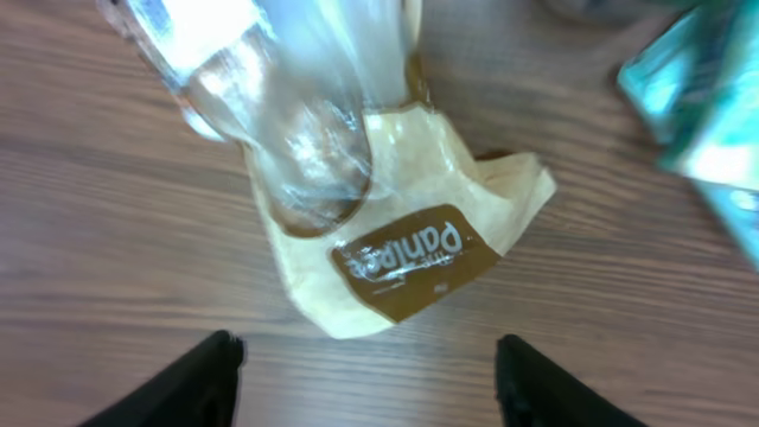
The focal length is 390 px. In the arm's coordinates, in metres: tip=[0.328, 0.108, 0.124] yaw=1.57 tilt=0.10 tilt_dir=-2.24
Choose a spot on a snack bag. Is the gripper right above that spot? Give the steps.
Snack bag: pixel (394, 215)
Going straight down, the gripper lands at: (391, 225)
Error right in the image ≈ 0.001 m
Error up in the image ≈ 0.005 m
Image right, in the arm's axes = (cos(yaw), sin(yaw)) = (cos(1.57), sin(1.57)) = (0.001, 1.000)
Image up, in the arm's axes = (-sin(yaw), cos(yaw)) = (-1.000, 0.001)
Move = error right × image right + error up × image up = 0.001 × (0.001, 1.000) + 0.005 × (-1.000, 0.001) = (-0.005, 0.001) m
New position = tip + move = (0.328, 0.108) + (-0.005, 0.001) = (0.323, 0.109) m
Distance to move = √((-0.005)² + 0.001²) = 0.005 m
Lined up (within 0.02 m)? 0.005 < 0.02, so yes
